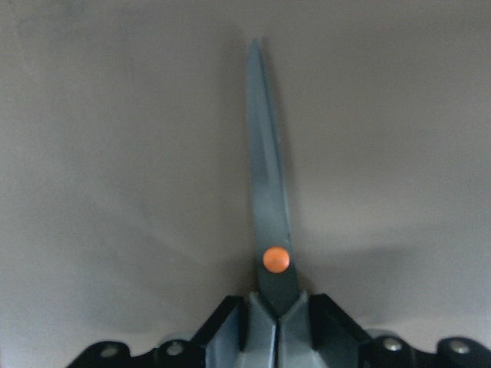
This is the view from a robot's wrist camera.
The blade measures 1.2 centimeters across.
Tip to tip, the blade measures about 9.9 centimeters.
